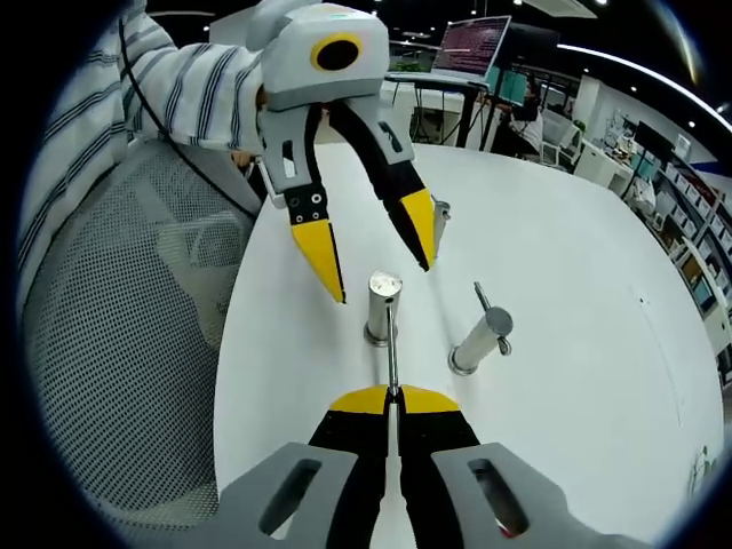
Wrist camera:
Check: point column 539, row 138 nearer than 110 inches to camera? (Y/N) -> Y
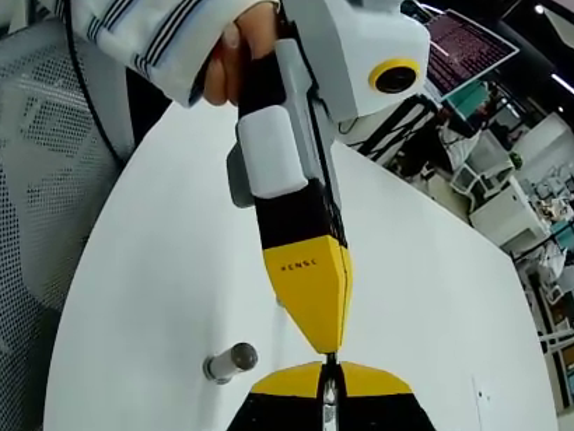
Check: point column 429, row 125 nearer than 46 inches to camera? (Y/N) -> N
